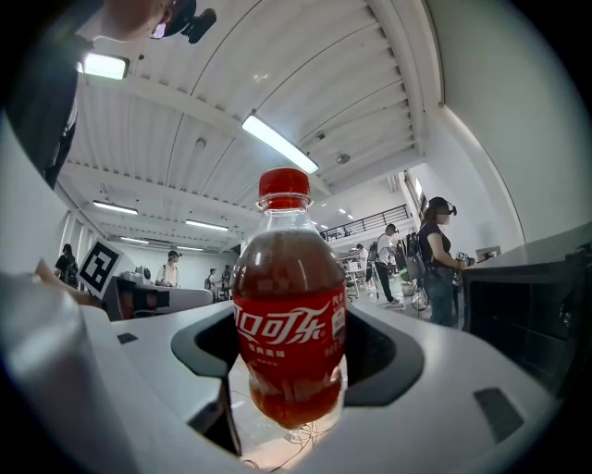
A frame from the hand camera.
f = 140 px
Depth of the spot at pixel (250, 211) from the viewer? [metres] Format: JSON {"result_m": 3.427}
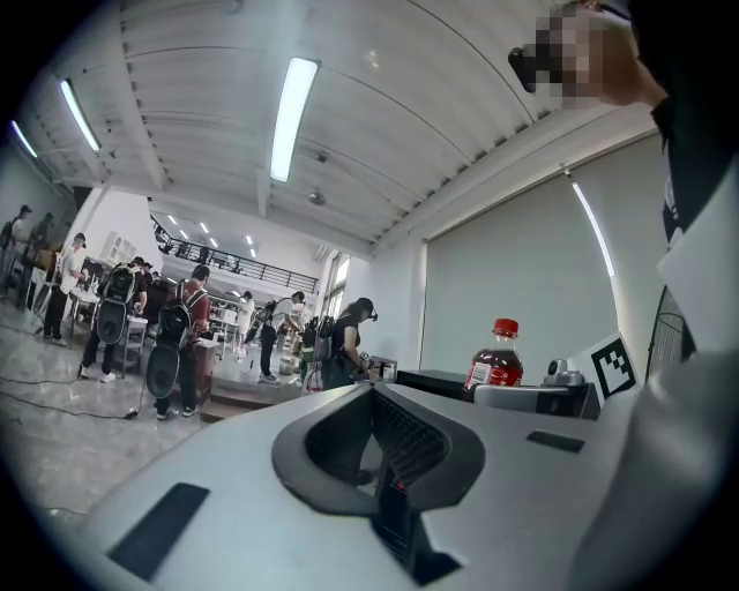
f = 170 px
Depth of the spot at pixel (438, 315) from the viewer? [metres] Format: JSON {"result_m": 1.727}
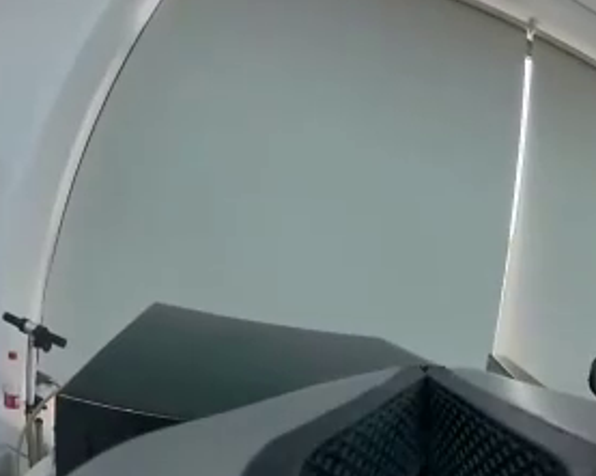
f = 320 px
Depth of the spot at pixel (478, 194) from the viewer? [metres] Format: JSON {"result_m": 1.085}
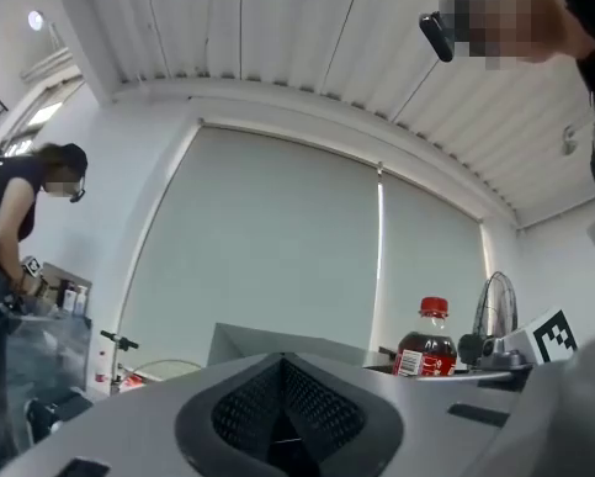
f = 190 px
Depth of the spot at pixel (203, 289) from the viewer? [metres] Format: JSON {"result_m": 1.019}
